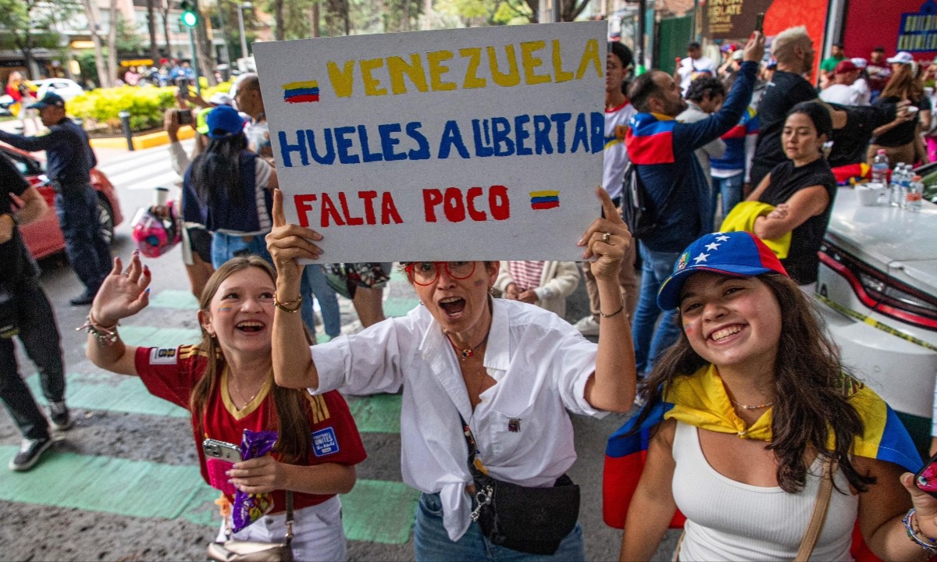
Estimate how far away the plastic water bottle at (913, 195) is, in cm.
346.3
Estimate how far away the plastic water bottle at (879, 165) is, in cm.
393.6
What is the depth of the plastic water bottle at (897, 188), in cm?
363.7
